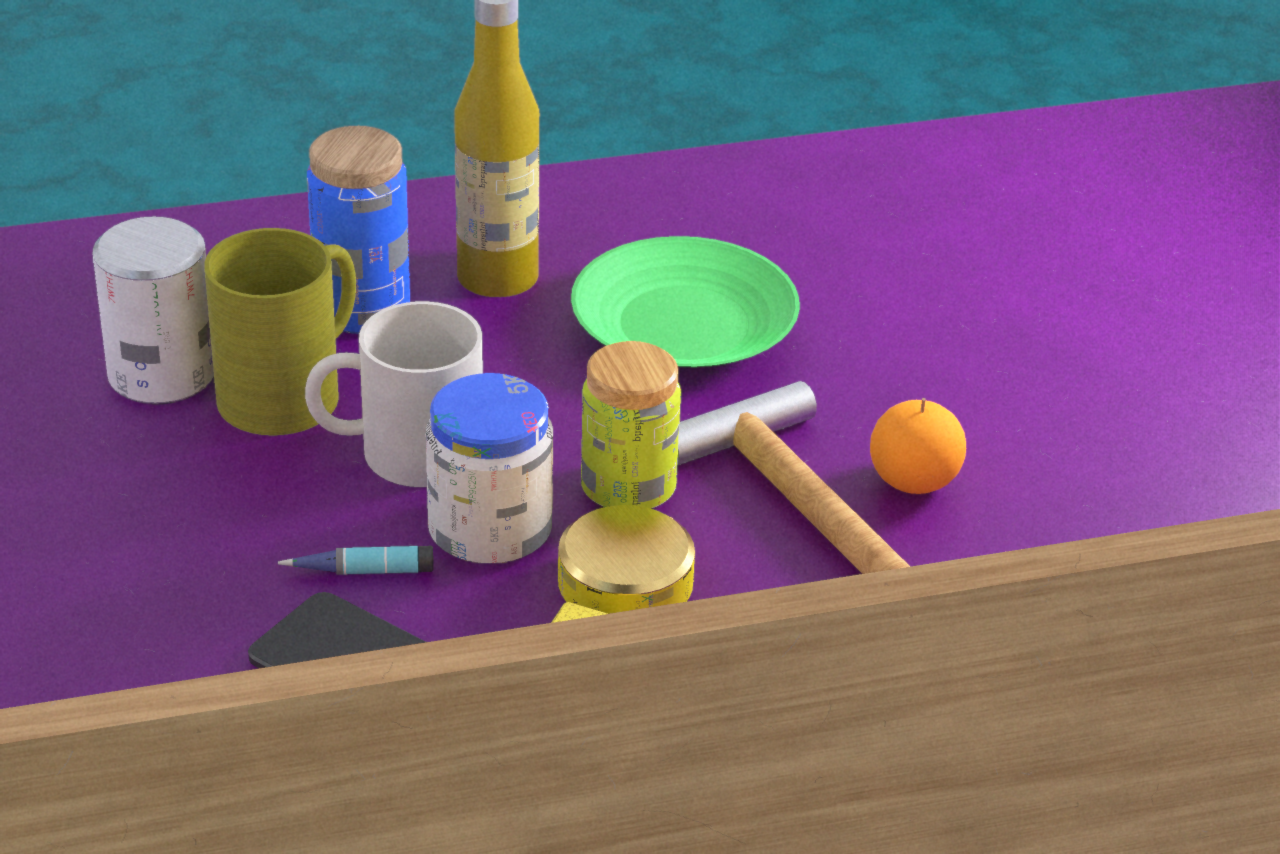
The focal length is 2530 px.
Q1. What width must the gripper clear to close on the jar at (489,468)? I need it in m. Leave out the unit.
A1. 0.08

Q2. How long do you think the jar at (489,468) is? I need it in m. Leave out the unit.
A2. 0.12

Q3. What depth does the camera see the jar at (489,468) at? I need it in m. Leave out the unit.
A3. 1.55

